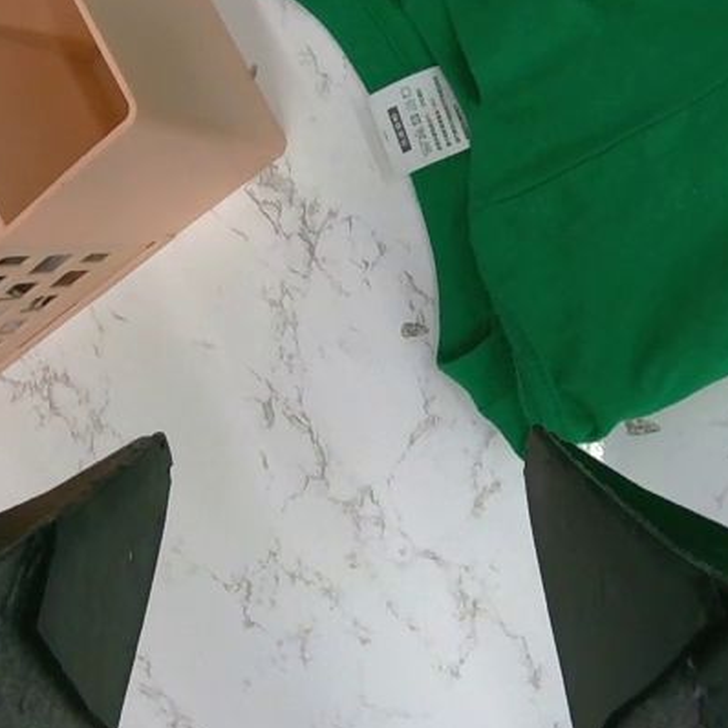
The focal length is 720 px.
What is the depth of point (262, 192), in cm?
28.1
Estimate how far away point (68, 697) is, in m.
0.10
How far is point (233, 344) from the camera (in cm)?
29.8
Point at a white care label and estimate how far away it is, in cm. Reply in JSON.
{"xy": [421, 121], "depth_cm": 24.9}
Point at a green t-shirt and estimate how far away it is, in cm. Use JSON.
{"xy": [685, 194], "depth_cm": 21.5}
